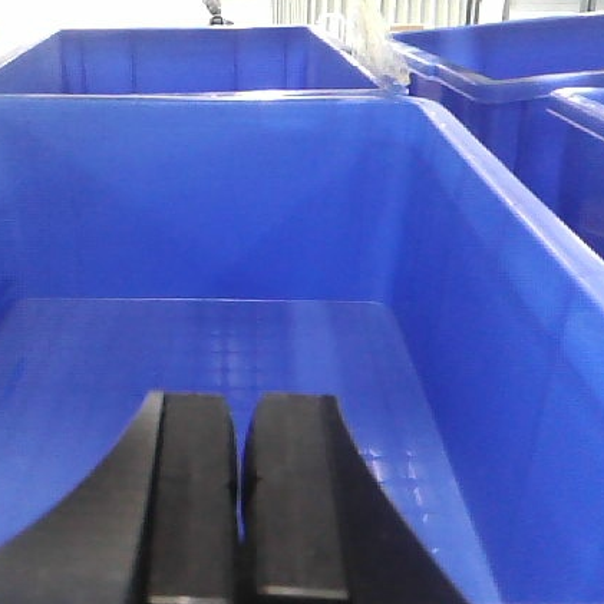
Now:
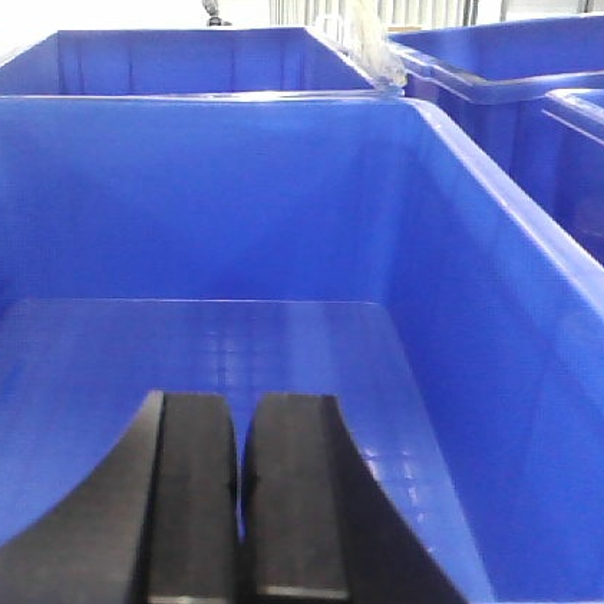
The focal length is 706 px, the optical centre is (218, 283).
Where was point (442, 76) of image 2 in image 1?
[446, 75]
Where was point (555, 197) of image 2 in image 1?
[560, 196]
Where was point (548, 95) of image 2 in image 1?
[553, 94]
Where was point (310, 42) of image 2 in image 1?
[313, 41]
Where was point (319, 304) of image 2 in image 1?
[322, 304]
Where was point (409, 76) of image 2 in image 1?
[413, 75]
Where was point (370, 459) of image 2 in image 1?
[374, 459]
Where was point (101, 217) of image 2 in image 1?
[103, 216]
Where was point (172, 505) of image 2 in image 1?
on the gripper
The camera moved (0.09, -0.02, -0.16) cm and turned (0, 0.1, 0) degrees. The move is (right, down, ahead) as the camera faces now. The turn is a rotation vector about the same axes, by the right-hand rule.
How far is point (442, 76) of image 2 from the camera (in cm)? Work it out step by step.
Match in image 1: (446, 75)
Lens distortion: small
Without the rotation = (446, 75) rotated by (0, -0.1, 0) degrees = (445, 75)
Parallax in x = 445 − 442 = 3 px, too small to triangulate
Depth by eye ≈ 62.4 cm
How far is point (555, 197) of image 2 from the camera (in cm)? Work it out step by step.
Match in image 1: (560, 196)
Lens distortion: small
Without the rotation = (560, 196) rotated by (0, -0.1, 0) degrees = (558, 196)
Parallax in x = 558 − 555 = 3 px, too small to triangulate
Depth by eye ≈ 53.4 cm
